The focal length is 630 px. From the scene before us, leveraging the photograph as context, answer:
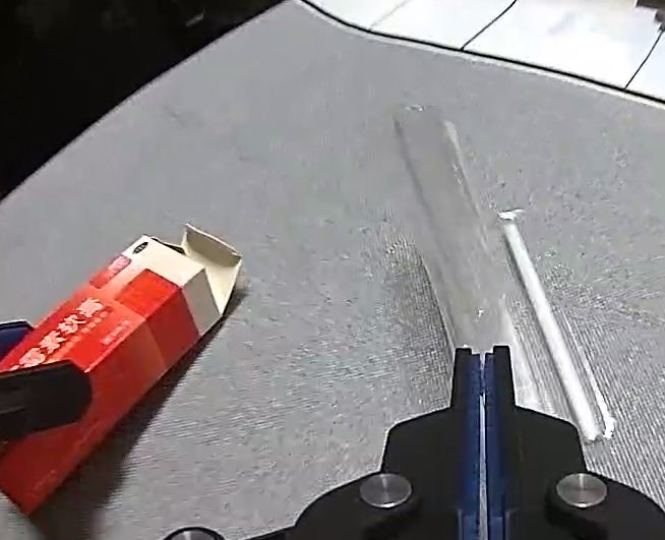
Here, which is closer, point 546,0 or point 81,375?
point 81,375

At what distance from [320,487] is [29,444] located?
3.58 inches

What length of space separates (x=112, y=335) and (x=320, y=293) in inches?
3.13

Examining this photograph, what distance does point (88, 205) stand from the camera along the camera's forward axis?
0.31 metres

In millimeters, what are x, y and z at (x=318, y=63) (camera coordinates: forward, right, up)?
(346, -11, 117)

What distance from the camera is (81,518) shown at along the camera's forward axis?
195mm

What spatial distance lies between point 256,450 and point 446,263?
0.313 feet

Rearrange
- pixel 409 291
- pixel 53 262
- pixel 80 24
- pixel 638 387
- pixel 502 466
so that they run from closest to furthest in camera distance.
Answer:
pixel 502 466 → pixel 638 387 → pixel 409 291 → pixel 53 262 → pixel 80 24

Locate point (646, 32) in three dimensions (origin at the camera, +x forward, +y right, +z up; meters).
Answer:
(0.291, 0.167, 0.130)

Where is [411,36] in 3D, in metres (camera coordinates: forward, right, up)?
(0.348, 0.043, 0.137)

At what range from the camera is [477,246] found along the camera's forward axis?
22.9 centimetres

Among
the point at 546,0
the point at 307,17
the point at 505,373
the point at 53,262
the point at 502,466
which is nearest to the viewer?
the point at 502,466

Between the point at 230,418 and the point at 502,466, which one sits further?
the point at 230,418

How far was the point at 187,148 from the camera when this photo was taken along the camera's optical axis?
317 millimetres

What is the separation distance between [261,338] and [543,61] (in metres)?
0.20

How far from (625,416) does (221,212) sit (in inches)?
7.48

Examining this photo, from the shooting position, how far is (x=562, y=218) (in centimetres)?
22.8

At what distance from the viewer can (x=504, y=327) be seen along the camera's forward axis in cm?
20.1

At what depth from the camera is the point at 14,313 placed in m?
0.27

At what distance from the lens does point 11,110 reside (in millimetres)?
457

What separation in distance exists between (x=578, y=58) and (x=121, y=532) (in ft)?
0.98

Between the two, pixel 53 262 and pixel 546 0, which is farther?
pixel 546 0

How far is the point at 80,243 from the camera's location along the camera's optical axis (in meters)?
0.29
